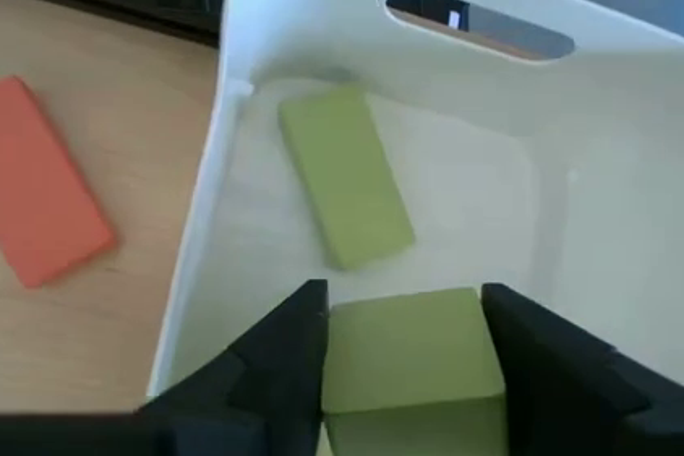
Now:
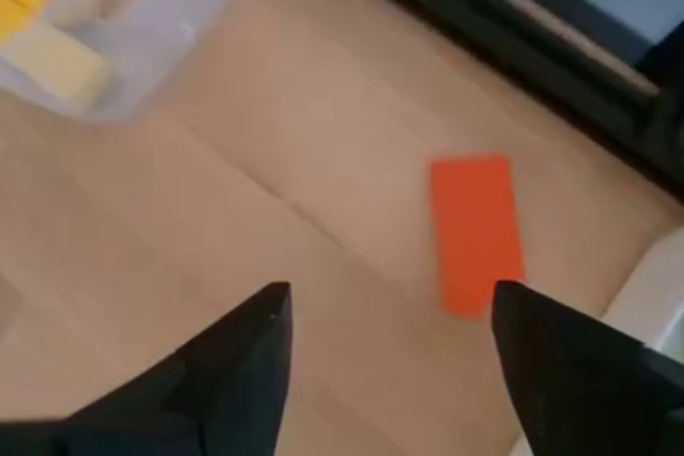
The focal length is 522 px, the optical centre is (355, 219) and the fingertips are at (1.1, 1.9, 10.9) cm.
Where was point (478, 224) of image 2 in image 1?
[26, 176]
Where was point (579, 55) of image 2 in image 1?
out of view
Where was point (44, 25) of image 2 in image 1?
out of view
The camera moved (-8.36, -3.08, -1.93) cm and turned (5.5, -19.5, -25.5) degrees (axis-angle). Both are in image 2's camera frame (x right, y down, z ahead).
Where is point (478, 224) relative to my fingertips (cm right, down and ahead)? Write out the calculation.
Same point in image 1: (26, 176)
Lens distortion: small
With the camera's turn undone = (26, 176) rotated by (-5.5, 19.5, 25.5) degrees = (266, 145)
Shift in x = 266 - 478 = -212 px
Pixels from centre = 266 - 355 = -89 px
Depth = (focal length · move right - pixels from centre · move ahead) / shift = (522 · (-8.36) - (-89) · (-1.93)) / (-212) = (-4363.92 - 171.77) / (-212) = -4535.69 / (-212) = 21.4 cm
Right of the camera = (x - centre x) · depth / focal length = (478 - 355) · 21.4 / 522 = 5.0 cm
Down from the camera = (y - centre y) · depth / focal length = (224 - 219) · 21.4 / 522 = 0.2 cm
Offset = (right, down, depth) - fingertips = (5.0, 0.2, 21.4) - (1.1, 1.9, 10.9) = (3.9, -1.7, 10.5) cm
Between the fingers? no
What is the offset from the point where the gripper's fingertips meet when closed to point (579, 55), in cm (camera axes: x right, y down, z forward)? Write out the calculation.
Same point in image 1: out of view, so can't triangulate
Estimated depth ≈ 21.1 cm
Right of the camera = (x - centre x) · depth / focal length = (579 - 355) · 21.1 / 522 = 9.1 cm
Down from the camera = (y - centre y) · depth / focal length = (55 - 219) · 21.1 / 522 = -6.6 cm
Offset = (right, down, depth) - fingertips = (9.1, -6.6, 21.1) - (1.1, 1.9, 10.9) = (8.0, -8.5, 10.2) cm
Between the fingers? no
